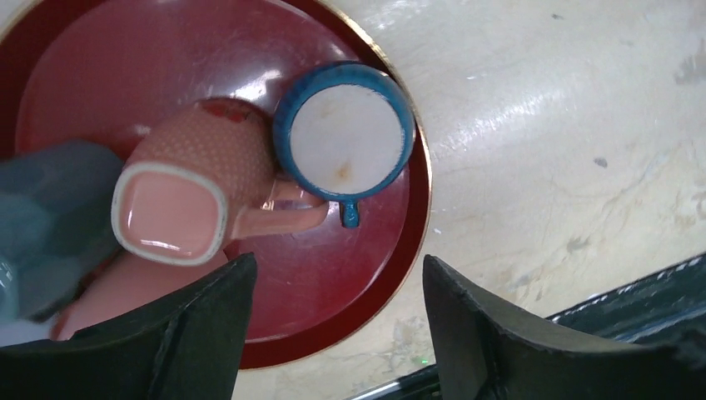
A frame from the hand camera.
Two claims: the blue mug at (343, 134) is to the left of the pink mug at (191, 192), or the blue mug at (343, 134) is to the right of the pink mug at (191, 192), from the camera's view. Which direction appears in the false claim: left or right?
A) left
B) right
A) left
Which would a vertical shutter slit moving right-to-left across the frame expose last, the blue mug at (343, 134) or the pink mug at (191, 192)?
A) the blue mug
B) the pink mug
B) the pink mug
